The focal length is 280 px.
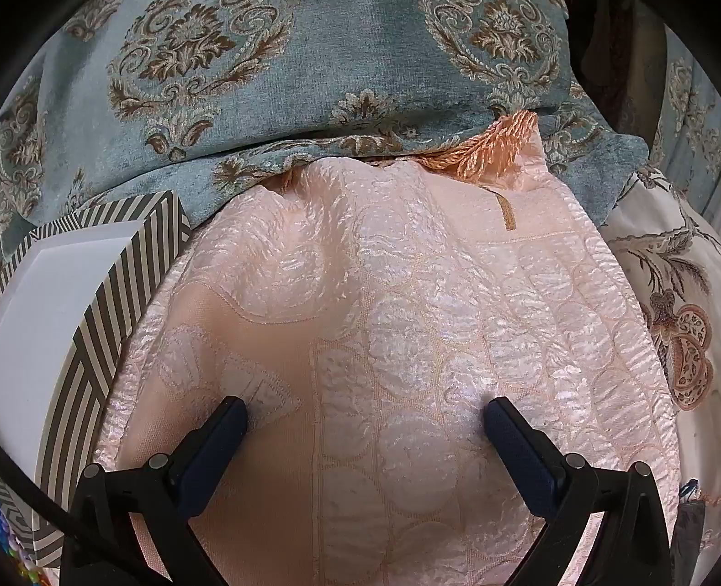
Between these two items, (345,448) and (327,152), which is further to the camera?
(327,152)

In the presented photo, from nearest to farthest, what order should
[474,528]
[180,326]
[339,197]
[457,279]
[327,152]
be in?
1. [474,528]
2. [180,326]
3. [457,279]
4. [339,197]
5. [327,152]

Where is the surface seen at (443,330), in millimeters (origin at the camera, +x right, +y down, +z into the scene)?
(34, 15, 111)

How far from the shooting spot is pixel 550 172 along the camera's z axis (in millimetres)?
203

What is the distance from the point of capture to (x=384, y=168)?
0.165 metres

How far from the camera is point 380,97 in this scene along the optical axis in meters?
0.187

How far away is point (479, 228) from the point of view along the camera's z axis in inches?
6.06

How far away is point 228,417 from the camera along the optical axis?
8.3cm

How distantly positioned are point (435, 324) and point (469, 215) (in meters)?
0.085

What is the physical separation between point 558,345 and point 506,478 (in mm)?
68

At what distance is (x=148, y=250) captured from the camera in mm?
119

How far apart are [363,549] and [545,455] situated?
0.065m

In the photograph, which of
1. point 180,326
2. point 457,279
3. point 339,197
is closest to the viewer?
point 180,326

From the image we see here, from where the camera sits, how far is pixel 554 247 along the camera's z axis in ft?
0.496

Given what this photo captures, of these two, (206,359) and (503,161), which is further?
(503,161)

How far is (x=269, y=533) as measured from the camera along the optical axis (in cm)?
6.7

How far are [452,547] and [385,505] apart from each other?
0.096 ft

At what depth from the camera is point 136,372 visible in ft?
0.331

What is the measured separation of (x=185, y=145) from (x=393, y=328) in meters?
0.238

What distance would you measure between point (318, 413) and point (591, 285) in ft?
0.557

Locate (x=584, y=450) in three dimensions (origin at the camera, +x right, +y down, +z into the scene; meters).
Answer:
(0.096, 0.064, 0.077)

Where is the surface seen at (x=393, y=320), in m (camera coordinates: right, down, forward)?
(0.013, 0.011, 0.108)

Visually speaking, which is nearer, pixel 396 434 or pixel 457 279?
pixel 396 434
